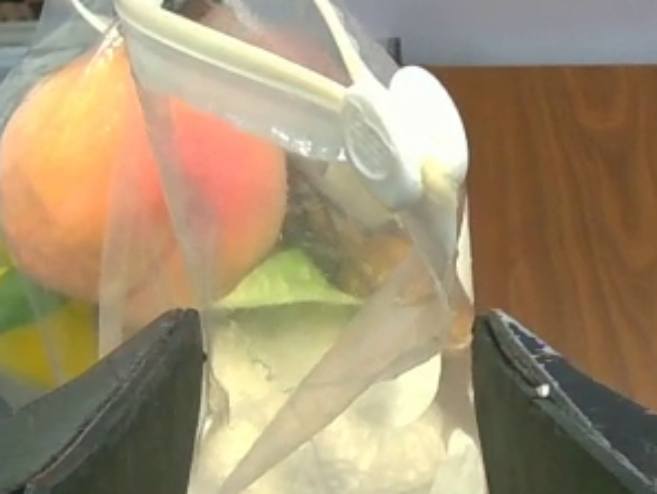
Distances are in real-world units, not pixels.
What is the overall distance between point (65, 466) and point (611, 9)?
2.580ft

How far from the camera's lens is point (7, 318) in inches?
9.05

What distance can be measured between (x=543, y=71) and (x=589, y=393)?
733 millimetres

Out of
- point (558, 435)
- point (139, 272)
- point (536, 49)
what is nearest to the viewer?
point (558, 435)

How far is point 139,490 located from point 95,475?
0.76 inches

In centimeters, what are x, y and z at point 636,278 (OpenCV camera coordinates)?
(21.9, 2.3, 61.4)

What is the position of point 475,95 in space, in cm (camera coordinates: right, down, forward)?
(13.3, -13.7, 78.0)

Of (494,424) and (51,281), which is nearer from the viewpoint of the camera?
(494,424)

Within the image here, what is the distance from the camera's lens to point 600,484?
7.7cm

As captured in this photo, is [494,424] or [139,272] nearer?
[494,424]

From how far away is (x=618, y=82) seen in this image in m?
0.77

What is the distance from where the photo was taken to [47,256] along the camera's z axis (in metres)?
0.20

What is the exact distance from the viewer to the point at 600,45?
0.81m

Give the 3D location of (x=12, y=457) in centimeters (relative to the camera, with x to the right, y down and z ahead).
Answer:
(-3.0, 2.0, 8.4)

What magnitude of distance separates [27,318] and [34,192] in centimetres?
4.2

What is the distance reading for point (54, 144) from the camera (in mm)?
200

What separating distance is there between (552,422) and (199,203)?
0.328 ft

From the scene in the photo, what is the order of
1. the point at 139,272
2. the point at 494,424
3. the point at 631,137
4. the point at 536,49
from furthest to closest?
the point at 536,49 → the point at 631,137 → the point at 139,272 → the point at 494,424

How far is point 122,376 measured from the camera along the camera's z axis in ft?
0.36

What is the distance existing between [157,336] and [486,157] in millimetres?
621

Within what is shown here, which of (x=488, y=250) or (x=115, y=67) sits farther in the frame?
(x=488, y=250)

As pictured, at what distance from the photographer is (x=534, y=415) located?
101 mm

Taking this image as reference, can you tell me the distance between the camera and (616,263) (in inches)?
24.64
